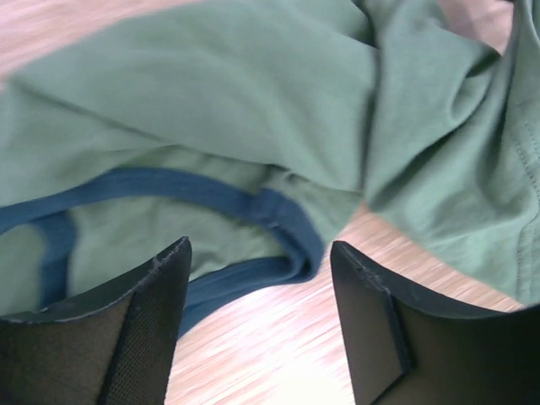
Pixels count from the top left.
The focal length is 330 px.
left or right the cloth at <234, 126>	left
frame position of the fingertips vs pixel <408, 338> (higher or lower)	higher
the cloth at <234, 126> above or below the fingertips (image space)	above
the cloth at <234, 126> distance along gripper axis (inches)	3.5
